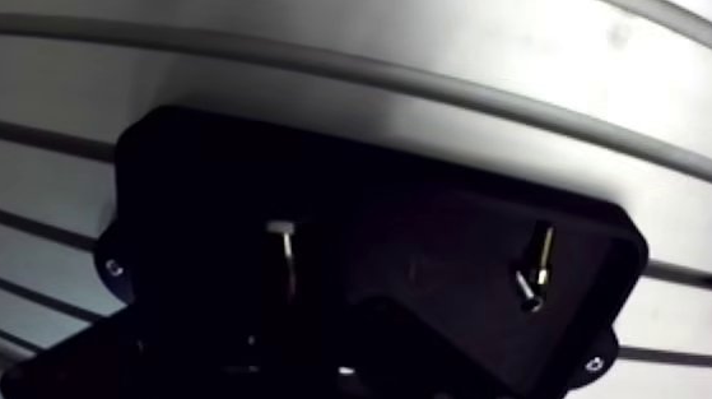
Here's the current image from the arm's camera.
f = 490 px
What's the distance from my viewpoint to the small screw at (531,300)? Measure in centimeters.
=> 18 cm
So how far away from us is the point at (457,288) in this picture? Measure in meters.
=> 0.19 m
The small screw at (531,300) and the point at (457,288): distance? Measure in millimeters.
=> 30 mm
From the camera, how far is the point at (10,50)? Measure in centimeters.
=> 16 cm
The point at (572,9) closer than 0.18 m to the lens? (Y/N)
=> Y
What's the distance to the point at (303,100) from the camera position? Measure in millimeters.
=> 164 mm
